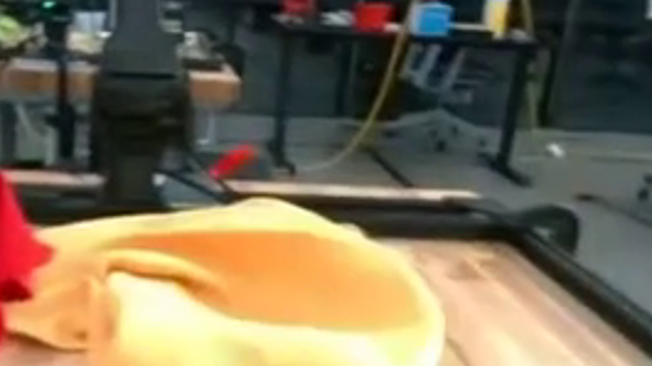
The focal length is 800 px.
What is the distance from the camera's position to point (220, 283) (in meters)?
0.557

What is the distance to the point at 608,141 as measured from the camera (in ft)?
16.756

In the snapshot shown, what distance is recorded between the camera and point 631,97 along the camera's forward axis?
16.611ft

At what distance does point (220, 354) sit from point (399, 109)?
439.9cm

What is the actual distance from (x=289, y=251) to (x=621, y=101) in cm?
484.8

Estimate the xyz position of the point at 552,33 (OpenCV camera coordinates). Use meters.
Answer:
(1.232, -0.822, 4.871)

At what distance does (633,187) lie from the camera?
14.825ft

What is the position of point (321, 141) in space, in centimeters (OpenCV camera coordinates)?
(-4.8, -22.7, 460.1)

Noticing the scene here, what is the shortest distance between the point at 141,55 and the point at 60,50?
1.165 meters

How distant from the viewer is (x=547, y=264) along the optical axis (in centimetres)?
73.6

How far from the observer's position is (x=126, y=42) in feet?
2.252

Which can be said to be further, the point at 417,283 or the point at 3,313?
the point at 417,283

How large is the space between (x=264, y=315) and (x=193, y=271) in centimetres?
6.1

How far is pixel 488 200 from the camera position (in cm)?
86.3

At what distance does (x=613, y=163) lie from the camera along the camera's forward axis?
16.159 feet

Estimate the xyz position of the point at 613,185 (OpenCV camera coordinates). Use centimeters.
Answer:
(148.1, 3.0, 452.7)

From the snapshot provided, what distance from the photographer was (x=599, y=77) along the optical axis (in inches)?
196.88

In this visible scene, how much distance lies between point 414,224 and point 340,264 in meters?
0.253

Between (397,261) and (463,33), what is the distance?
145.08 inches
